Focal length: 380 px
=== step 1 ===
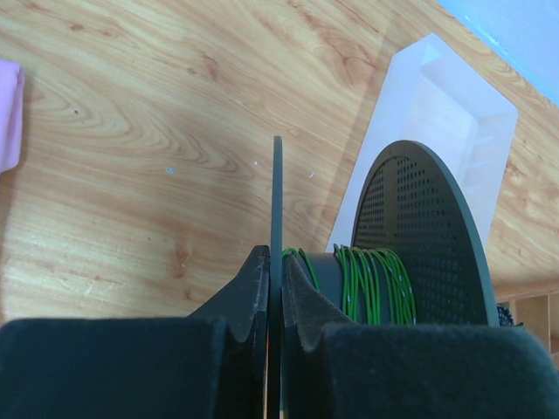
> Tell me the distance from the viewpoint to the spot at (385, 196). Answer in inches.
7.7 inches
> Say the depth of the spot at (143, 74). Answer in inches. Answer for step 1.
12.9 inches
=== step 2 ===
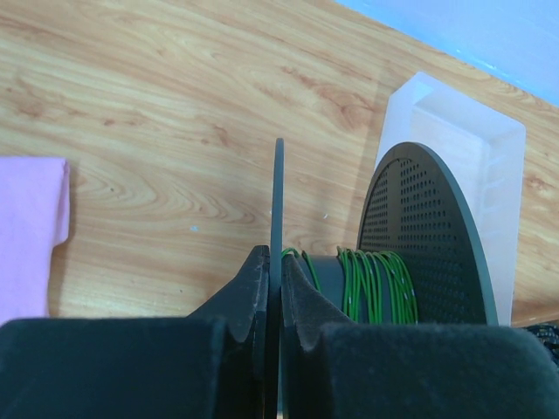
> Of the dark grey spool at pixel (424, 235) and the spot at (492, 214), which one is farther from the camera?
the spot at (492, 214)
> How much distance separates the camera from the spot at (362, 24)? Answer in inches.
20.2 inches
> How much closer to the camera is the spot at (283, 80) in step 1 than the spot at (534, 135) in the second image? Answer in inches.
7.2 inches
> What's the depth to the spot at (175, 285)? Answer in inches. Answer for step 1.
13.1 inches
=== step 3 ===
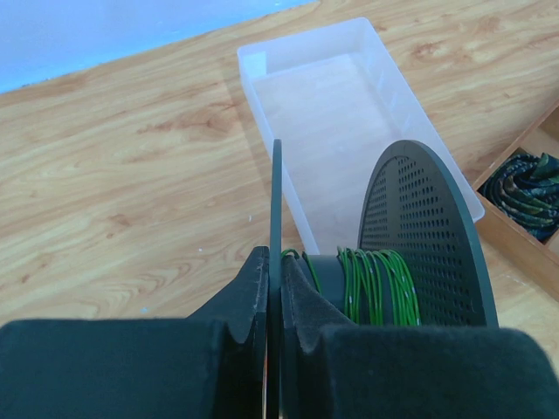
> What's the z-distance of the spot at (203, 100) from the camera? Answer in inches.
19.3 inches
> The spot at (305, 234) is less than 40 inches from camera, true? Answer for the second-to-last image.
yes
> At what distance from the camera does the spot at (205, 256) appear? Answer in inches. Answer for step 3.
16.0 inches
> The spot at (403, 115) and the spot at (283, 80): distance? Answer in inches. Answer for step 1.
5.1 inches
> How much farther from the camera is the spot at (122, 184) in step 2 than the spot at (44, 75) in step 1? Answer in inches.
2.9 inches
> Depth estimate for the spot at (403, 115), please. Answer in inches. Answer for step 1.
15.4 inches
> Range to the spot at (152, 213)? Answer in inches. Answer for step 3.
16.8 inches
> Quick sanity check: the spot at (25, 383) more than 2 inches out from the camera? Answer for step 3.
no
